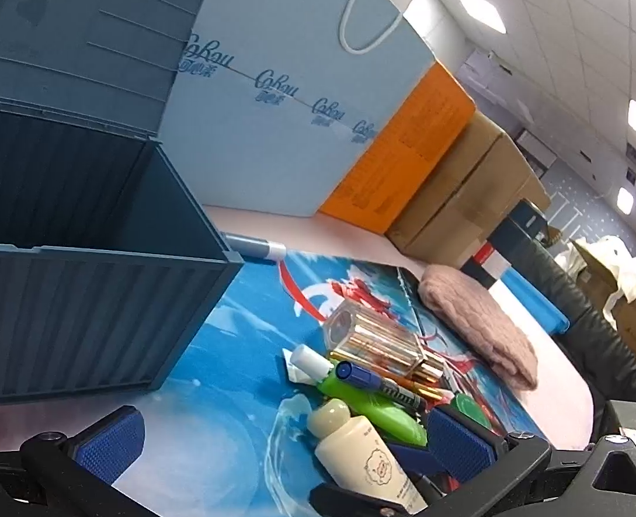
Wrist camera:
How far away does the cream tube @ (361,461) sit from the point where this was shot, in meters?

The depth is 0.232 m.

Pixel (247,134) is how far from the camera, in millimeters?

Estimated at 392 mm.

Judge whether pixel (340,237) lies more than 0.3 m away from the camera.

yes

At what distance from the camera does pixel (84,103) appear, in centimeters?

I'd estimate 19.5 cm.

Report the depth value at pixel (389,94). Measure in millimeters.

It's about 490 mm away.

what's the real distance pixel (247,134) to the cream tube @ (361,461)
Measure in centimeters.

They're about 29.6 cm apart.

